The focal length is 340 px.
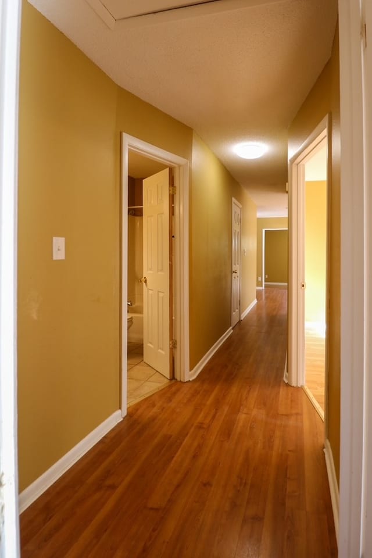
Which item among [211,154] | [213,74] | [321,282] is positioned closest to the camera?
[213,74]

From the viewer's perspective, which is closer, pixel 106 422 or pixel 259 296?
pixel 106 422

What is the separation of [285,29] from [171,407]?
8.40 feet

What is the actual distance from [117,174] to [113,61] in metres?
0.66

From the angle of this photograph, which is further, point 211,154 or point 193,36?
point 211,154

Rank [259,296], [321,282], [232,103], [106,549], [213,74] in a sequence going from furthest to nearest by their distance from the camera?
[259,296]
[321,282]
[232,103]
[213,74]
[106,549]

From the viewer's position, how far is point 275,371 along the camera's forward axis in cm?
357

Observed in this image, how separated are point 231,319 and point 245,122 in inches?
118

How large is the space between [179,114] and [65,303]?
6.35 feet

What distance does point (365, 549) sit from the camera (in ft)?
2.42

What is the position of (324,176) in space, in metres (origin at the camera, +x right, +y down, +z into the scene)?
(2.13, -1.58, 5.26)

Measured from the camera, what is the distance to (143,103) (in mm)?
2607

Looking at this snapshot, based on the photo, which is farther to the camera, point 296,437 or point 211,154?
point 211,154

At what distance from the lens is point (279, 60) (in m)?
2.05

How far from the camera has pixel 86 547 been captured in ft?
4.49

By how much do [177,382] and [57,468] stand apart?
1505 millimetres

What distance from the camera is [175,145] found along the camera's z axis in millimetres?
3000

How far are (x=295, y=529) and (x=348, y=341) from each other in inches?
44.5

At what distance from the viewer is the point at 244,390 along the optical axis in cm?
304

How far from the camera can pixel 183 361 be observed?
126 inches

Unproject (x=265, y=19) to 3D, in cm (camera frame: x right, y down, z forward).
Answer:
(40, -130, 171)

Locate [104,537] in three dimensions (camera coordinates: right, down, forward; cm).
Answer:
(-34, 108, 142)

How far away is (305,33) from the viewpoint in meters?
1.81
